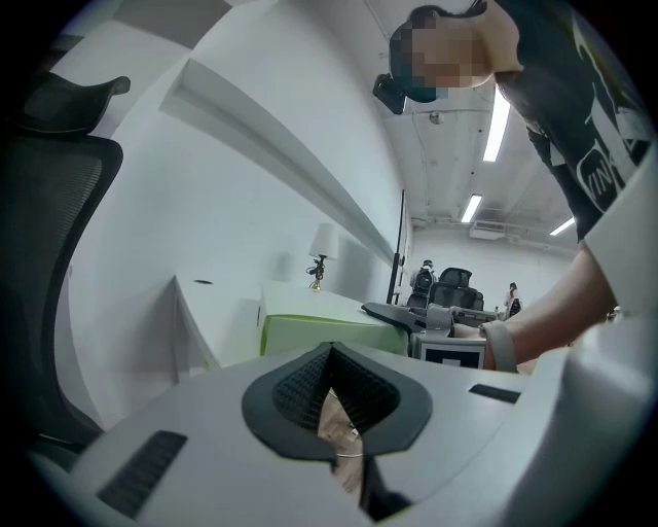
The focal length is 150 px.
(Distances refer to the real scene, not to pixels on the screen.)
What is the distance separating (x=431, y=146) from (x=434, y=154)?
8.18 inches

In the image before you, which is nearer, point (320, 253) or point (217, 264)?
point (217, 264)

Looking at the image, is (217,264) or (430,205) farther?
(430,205)

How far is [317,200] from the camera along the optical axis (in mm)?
1053

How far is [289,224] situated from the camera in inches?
34.56

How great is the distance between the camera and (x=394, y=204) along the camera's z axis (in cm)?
226.8

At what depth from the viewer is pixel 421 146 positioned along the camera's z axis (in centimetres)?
183.2

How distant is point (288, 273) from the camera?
916 millimetres

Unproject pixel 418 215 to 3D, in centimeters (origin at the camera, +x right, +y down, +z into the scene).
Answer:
(261.7, -140.0, 406.6)

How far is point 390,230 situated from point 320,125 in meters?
1.711

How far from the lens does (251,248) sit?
703 mm

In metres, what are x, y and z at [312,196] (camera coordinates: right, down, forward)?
(-0.116, -0.458, 1.002)

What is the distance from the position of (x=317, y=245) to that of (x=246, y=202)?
1.325 ft

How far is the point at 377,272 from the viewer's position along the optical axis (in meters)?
2.381

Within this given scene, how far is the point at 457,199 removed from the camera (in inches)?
121.21

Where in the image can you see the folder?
[318,334]

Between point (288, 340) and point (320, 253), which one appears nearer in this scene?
point (288, 340)

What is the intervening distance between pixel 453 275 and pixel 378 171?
4.479 feet
